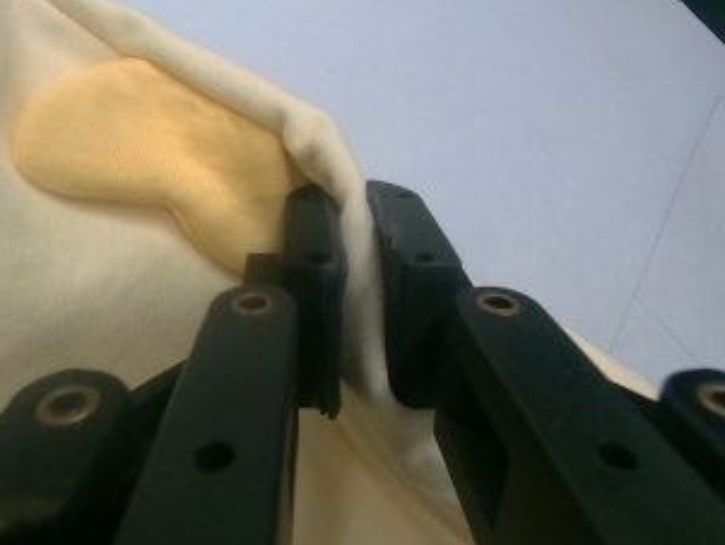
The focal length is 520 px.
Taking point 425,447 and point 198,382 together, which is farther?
point 425,447

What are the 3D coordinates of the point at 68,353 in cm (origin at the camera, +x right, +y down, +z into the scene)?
(-6.1, 1.7, 10.3)

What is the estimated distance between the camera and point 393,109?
188 mm

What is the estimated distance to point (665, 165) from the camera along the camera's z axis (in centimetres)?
26.2

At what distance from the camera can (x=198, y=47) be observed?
0.420 ft

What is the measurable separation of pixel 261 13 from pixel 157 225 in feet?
0.318

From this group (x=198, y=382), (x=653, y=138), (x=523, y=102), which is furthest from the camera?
(x=653, y=138)

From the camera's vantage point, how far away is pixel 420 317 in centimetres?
9.1

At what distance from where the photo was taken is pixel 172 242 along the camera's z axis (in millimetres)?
120

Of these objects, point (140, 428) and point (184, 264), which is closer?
point (140, 428)

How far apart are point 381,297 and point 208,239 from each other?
0.046 m

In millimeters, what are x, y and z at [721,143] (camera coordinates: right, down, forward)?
(190, -69, 298)

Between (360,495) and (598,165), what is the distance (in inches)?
7.11

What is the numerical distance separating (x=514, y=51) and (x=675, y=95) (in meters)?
0.114

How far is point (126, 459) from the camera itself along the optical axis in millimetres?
59

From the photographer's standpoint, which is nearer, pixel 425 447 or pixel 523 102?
pixel 425 447

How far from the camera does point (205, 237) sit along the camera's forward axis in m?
0.120

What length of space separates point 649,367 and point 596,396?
15.6cm

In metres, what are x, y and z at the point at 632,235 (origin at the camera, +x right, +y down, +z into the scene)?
(0.110, -0.015, 0.227)

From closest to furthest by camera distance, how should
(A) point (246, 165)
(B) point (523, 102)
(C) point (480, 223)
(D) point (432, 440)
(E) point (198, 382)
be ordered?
(E) point (198, 382), (D) point (432, 440), (A) point (246, 165), (C) point (480, 223), (B) point (523, 102)

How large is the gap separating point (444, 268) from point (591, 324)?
125 mm

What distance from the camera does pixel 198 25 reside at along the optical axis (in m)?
0.161

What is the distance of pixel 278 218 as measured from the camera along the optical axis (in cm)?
12.1
